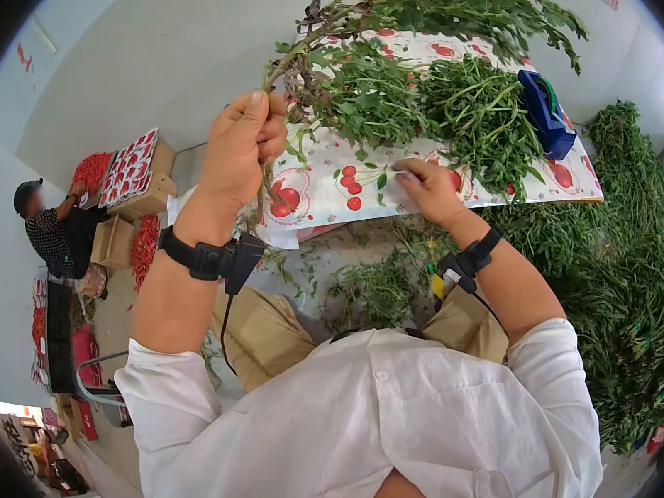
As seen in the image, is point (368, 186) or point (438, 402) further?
point (368, 186)

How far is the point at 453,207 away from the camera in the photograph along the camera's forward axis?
311mm

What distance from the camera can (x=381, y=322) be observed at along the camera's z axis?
0.83 m

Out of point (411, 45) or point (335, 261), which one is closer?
point (411, 45)

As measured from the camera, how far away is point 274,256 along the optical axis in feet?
3.25

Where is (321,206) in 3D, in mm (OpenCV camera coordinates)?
(-19, -75, 442)

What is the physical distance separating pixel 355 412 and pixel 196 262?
201 mm

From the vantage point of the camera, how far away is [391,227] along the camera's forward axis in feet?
3.07

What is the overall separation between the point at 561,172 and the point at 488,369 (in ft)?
1.54

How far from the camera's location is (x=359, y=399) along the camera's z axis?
205 millimetres

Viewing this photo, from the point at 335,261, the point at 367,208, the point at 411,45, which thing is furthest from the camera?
the point at 335,261

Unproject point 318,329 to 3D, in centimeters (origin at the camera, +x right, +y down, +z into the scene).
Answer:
(-5.1, 29.2, 89.8)

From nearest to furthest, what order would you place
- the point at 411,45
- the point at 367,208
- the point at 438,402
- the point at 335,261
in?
the point at 438,402, the point at 367,208, the point at 411,45, the point at 335,261

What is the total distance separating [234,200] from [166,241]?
7.9 cm

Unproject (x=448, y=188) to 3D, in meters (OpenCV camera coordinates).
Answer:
(0.159, -0.084, 0.316)

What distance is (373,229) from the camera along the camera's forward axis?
3.109ft

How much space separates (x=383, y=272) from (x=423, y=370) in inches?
26.19

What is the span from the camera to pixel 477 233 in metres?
0.30

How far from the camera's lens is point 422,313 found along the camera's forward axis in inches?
32.31

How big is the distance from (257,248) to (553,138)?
22.91 inches

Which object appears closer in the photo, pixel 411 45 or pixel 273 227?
pixel 273 227

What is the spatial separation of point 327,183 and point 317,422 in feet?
1.25

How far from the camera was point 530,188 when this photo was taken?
380 mm
